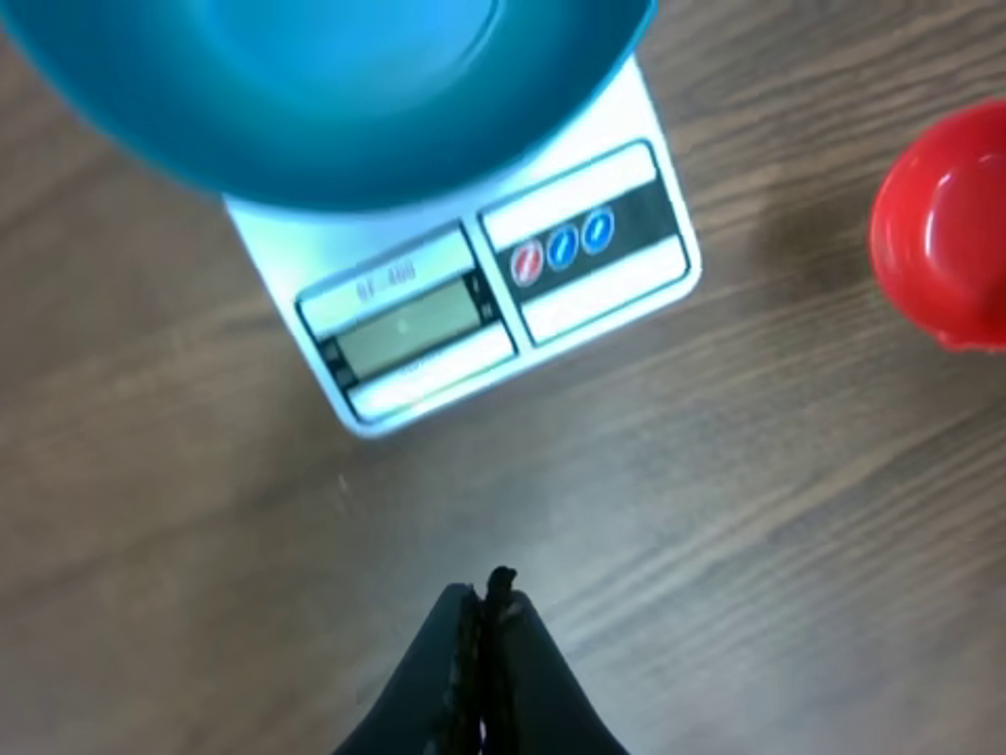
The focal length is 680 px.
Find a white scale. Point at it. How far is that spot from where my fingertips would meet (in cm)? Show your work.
Where the fingertips would meet: at (486, 620), depth: about 9.5 cm
White scale: at (441, 292), depth: about 25.1 cm
Forward = object depth - fingertip depth = 25.1 - 9.5 = 15.6 cm
Right of the fingertips: about -1.8 cm
Down from the fingertips: about -6.5 cm
Straight-line distance = sqrt(forward^2 + right^2 + down^2) = sqrt(15.6^2 + (-1.8)^2 + (-6.5)^2) = 17.0 cm
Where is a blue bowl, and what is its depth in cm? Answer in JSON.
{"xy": [338, 105], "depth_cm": 22.0}
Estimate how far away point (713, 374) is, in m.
0.286
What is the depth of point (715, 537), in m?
0.302
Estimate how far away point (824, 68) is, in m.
0.264
